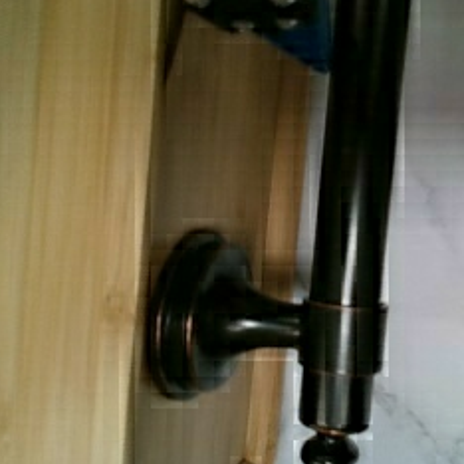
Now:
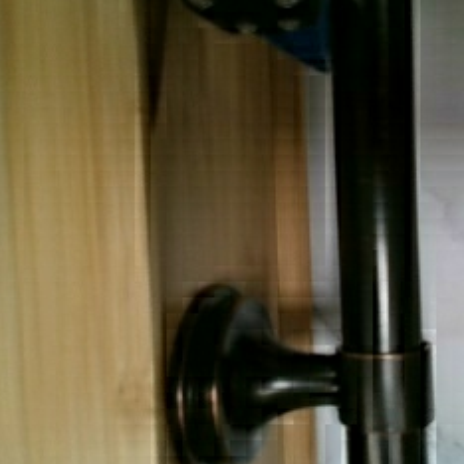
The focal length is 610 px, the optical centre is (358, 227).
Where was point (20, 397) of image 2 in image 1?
[20, 295]
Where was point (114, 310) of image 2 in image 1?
[111, 229]
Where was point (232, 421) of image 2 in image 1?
[203, 348]
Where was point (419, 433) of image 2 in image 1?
[367, 379]
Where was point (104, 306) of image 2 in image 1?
[102, 225]
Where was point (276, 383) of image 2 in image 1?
[245, 322]
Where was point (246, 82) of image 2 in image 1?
[257, 52]
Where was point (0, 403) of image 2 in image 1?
[2, 299]
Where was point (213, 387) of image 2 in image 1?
[189, 317]
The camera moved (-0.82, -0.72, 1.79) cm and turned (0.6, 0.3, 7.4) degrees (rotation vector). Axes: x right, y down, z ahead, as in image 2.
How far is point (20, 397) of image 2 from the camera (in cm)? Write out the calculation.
Match in image 1: (20, 295)
Lens distortion: small
Corrected for the turn = (20, 295) rotated by (-0.6, -0.3, -7.4) degrees = (27, 345)
Shift in y = 345 - 397 = -52 px
Pixels from centre = 345 - 227 = 118 px
Depth = (focal length * move down - pixels from centre * move ahead) / shift = (610 * (-0.72) - 118 * 1.79) / (-52) = (-439.2 - 211.22) / (-52) = -650.42 / (-52) = 12.5 cm
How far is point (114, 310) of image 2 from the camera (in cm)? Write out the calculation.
Match in image 1: (111, 229)
Lens distortion: small
Corrected for the turn = (111, 229) rotated by (-0.6, -0.3, -7.4) degrees = (110, 267)
Shift in y = 267 - 310 = -43 px
Pixels from centre = 267 - 227 = 40 px
Depth = (focal length * move down - pixels from centre * move ahead) / shift = (610 * (-0.72) - 40 * 1.79) / (-43) = (-439.2 - 71.6) / (-43) = -510.8 / (-43) = 11.9 cm
